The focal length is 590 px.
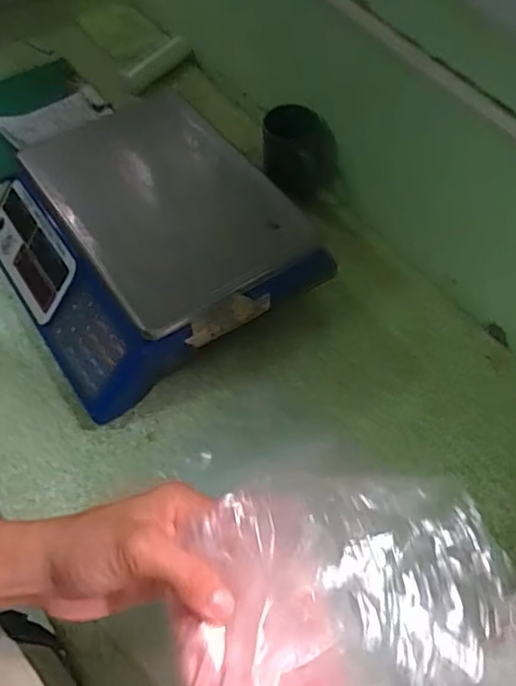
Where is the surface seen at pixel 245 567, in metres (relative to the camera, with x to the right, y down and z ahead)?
(-0.007, 0.129, 0.335)

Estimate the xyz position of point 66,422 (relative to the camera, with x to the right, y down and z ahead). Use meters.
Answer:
(-0.208, 0.089, 0.663)

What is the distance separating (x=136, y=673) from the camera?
1.715 feet

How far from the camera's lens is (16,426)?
66.9 cm

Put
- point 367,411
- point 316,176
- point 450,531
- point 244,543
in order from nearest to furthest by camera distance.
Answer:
point 244,543, point 450,531, point 367,411, point 316,176

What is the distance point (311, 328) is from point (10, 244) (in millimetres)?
385

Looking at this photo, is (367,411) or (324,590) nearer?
(324,590)

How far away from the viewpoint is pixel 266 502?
13.78 inches

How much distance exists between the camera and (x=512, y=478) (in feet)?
1.992

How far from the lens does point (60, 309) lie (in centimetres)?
68.0

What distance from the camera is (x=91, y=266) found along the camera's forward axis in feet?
2.108

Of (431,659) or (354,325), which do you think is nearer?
(431,659)

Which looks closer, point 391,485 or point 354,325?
point 391,485

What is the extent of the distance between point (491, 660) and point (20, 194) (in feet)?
2.271

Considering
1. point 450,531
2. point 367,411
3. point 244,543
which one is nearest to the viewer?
point 244,543

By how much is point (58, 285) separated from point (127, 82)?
47.1 centimetres

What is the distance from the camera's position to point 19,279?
2.430 ft

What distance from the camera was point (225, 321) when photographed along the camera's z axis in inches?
25.26

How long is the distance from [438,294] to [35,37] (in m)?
0.837

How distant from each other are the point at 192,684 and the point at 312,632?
0.229 ft

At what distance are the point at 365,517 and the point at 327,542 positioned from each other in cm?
3.3

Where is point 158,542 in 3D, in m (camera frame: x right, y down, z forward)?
(-0.054, 0.111, 0.327)

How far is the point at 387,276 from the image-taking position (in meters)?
0.758
